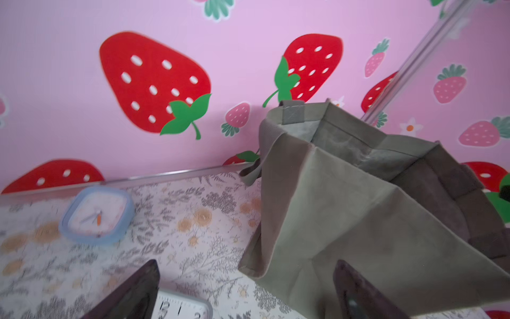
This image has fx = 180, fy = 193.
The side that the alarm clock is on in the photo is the left.
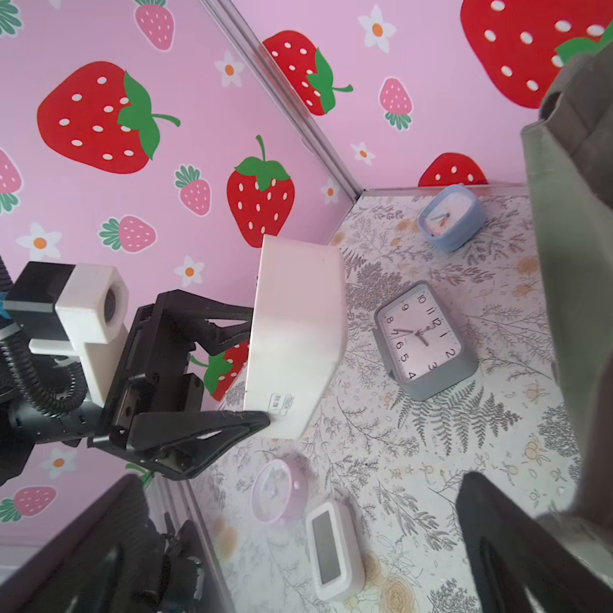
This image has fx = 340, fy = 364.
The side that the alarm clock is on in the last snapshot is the right.
